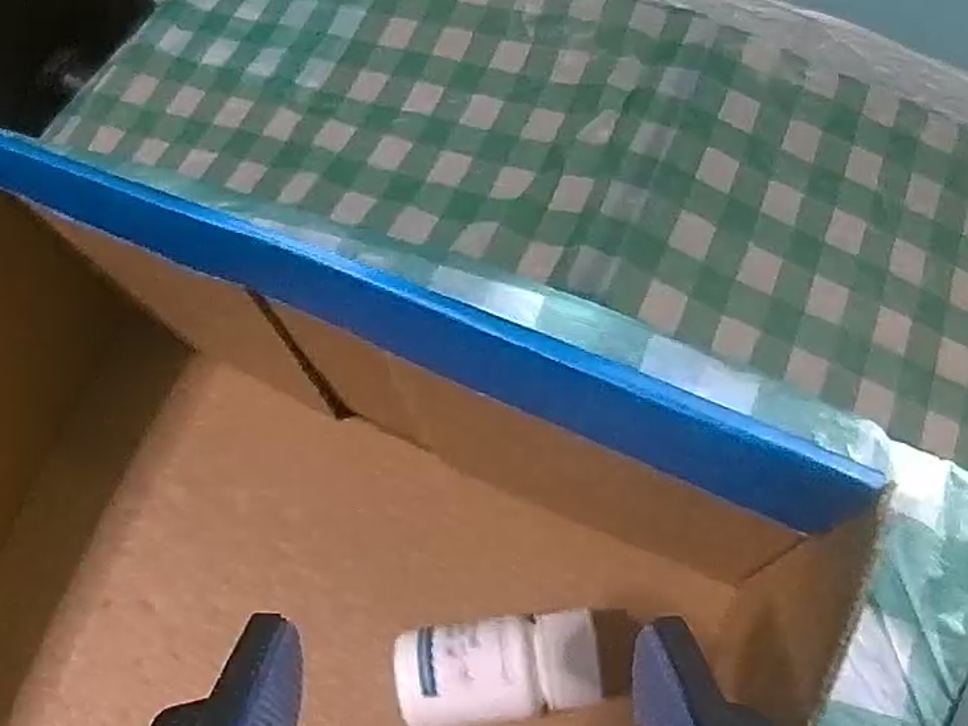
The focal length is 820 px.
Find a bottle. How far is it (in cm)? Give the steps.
Location: (503, 665)
Edges: (396, 683), (598, 656)
Size in the image = sqrt((598 - 396)^2 + (683 - 656)^2) = 204 px
Physical size ≈ 5.1 cm
Distance from the camera = focal length * physical size / size in the image = 820 * 5.1 / 204 = 20.5 cm
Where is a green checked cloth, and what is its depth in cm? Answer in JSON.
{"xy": [422, 98], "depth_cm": 72.0}
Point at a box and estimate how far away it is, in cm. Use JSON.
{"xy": [40, 456], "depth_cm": 25.1}
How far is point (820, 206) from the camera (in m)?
0.622
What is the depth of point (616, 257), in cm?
61.1
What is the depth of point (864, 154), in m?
0.626
